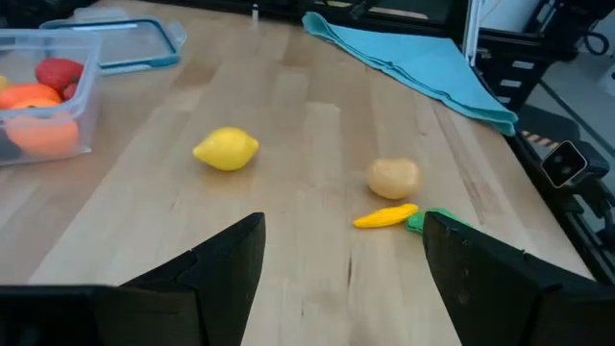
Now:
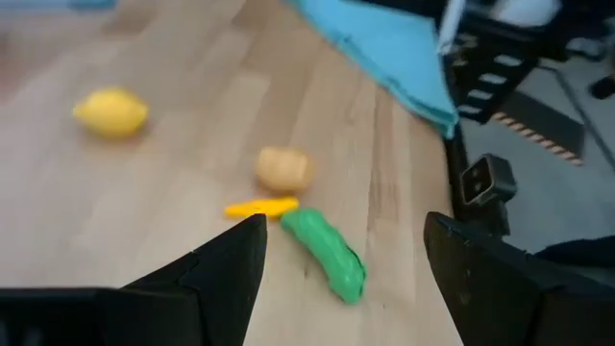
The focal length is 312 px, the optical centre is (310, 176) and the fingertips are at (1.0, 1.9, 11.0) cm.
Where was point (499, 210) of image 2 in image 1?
[599, 186]
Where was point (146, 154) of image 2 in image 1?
[263, 181]
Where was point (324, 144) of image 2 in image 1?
[410, 154]
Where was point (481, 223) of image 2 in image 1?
[574, 203]
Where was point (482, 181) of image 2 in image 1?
[571, 164]
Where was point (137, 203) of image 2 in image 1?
[275, 225]
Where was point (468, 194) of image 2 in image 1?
[556, 179]
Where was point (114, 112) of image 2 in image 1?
[233, 146]
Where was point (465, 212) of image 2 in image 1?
[556, 196]
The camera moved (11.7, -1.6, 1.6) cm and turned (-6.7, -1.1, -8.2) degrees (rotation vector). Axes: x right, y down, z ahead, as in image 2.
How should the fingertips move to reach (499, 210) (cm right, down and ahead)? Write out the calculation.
Same point in image 1: (599, 186)
Lens distortion: small
With the camera's turn undone = (599, 186) rotated by (6.7, 1.1, 8.2) degrees = (607, 192)
Disparity in x = 607 - 499 = 108 px
Pixels from centre = 607 - 310 = 297 px
Depth = (focal length * move right - pixels from centre * move ahead) / disparity = (312 * 11.7 - 297 * 1.6) / 108 = (3650.4 - 475.2) / 108 = 3175.2 / 108 = 29.4 cm
Right of the camera = (x - centre x) * depth / focal length = (499 - 310) * 29.4 / 312 = 17.8 cm
Down from the camera = (y - centre y) * depth / focal length = (210 - 176) * 29.4 / 312 = 3.2 cm
From the fingertips = (right, down, depth) - fingertips = (17.8, 3.2, 29.4) - (1.0, 1.9, 11.0) = (16.8, 1.3, 18.4) cm
Would closing now pinch that exact spot? no
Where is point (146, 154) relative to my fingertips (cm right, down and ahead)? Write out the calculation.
Same point in image 1: (263, 181)
Lens distortion: small
With the camera's turn undone = (263, 181) rotated by (6.7, 1.1, 8.2) degrees = (271, 138)
Disparity in x = 271 - 146 = 125 px
Pixels from centre = 271 - 310 = -39 px
Depth = (focal length * move right - pixels from centre * move ahead) / disparity = (312 * 11.7 - (-39) * 1.6) / 125 = (3650.4 - (-62.4)) / 125 = 3712.8 / 125 = 29.7 cm
Right of the camera = (x - centre x) * depth / focal length = (146 - 310) * 29.7 / 312 = -15.6 cm
Down from the camera = (y - centre y) * depth / focal length = (154 - 176) * 29.7 / 312 = -2.1 cm
From the fingertips = (right, down, depth) - fingertips = (-15.6, -2.1, 29.7) - (1.0, 1.9, 11.0) = (-16.6, -4.0, 18.7) cm
Would closing now pinch that exact spot? no
